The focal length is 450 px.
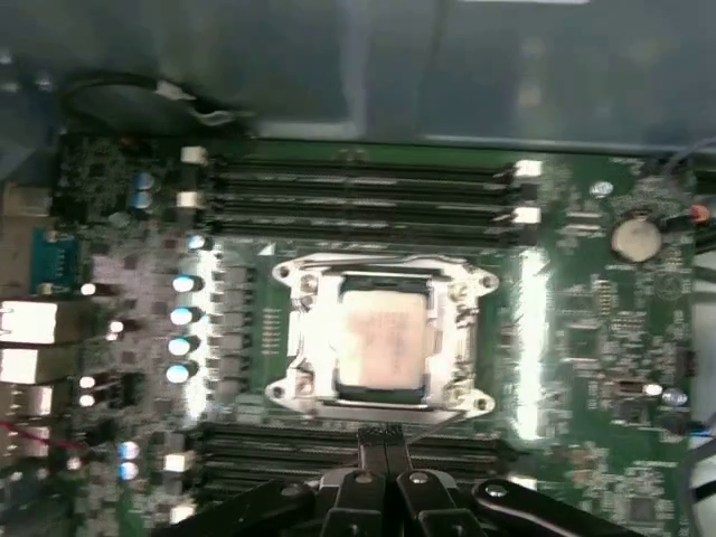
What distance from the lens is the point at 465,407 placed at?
0.20 m

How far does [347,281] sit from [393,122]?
72 mm

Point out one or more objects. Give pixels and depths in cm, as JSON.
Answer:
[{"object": "green motherboard", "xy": [593, 336], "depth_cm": 20.4}, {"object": "cpu", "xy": [383, 342], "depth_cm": 19.8}]

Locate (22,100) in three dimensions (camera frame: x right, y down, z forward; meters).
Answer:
(-0.120, -0.062, 0.158)

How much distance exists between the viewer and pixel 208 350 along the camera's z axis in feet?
0.68

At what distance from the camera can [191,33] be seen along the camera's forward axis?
132 mm

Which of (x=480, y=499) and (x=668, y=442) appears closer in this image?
(x=480, y=499)

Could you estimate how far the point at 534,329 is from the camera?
20.4cm

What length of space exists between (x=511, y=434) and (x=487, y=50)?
0.526ft

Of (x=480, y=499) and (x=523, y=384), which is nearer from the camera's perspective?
(x=480, y=499)

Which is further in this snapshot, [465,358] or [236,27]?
[465,358]

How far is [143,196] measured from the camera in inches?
8.03

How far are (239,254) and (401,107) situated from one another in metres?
0.10

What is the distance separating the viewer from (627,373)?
0.663 ft

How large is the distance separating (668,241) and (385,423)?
0.16 metres

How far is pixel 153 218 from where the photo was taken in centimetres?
21.2

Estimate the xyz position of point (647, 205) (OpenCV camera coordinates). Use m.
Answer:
(0.136, -0.032, 0.206)

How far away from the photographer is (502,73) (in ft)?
0.47
